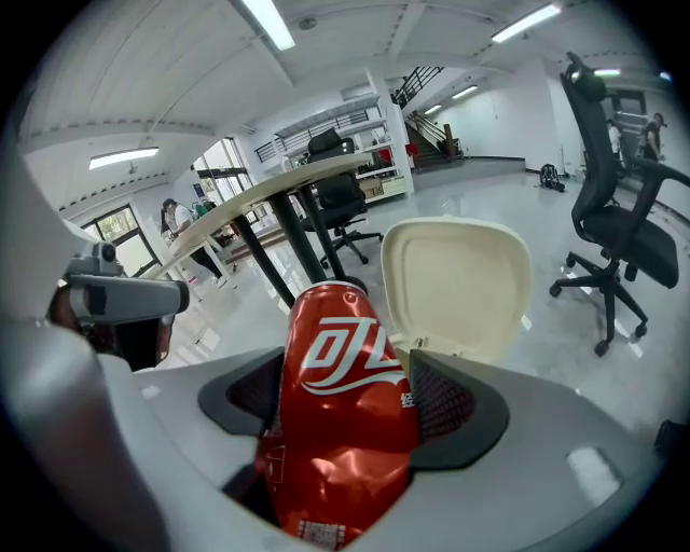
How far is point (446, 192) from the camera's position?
7.897ft

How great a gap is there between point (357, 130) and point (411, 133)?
13.134 ft

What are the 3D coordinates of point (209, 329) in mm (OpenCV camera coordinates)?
(-1458, 605, 1326)

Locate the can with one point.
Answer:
(345,409)

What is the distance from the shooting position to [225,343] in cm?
109.9

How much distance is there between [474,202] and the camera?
1.79 m

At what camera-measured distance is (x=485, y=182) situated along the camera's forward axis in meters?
2.40

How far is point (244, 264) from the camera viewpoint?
2638mm

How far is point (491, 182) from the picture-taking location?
7.651 feet

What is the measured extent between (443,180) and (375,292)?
3.50 meters

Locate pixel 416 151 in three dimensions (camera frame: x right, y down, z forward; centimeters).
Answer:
(161.3, -289.8, 323.4)

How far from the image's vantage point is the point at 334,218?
116.8cm

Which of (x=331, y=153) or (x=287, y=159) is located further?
(x=287, y=159)

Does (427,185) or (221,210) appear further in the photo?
(427,185)

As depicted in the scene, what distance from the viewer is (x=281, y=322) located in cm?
112.6

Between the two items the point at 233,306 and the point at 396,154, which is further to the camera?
the point at 396,154

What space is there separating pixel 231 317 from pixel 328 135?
1.97 metres

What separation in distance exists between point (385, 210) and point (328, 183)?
1.27 m
